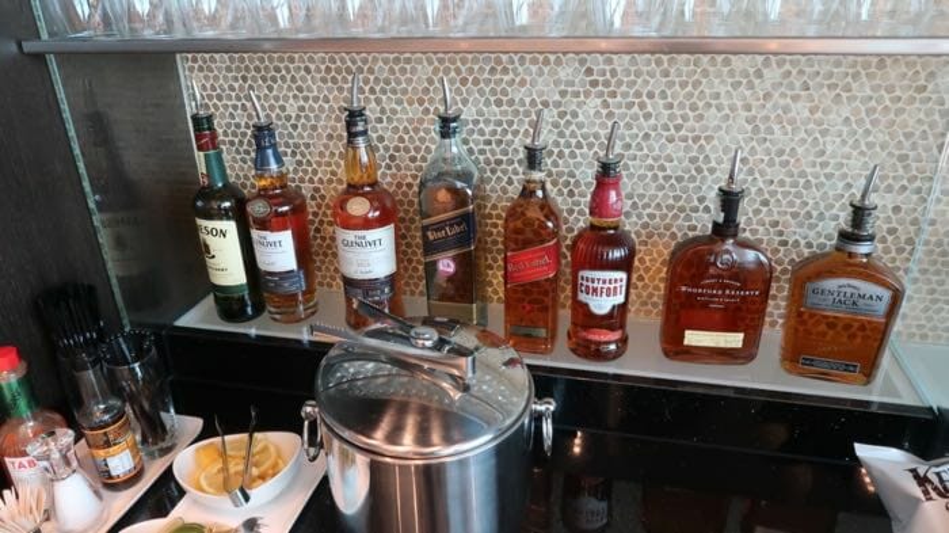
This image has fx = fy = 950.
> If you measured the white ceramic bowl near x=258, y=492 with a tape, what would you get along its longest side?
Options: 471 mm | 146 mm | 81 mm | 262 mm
146 mm
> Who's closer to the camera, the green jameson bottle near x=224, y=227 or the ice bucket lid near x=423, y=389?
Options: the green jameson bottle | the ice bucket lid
the ice bucket lid
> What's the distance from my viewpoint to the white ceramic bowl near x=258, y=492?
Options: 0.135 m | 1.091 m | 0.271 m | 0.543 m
1.091 m
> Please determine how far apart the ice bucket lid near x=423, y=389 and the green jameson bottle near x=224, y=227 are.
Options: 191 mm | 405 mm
405 mm
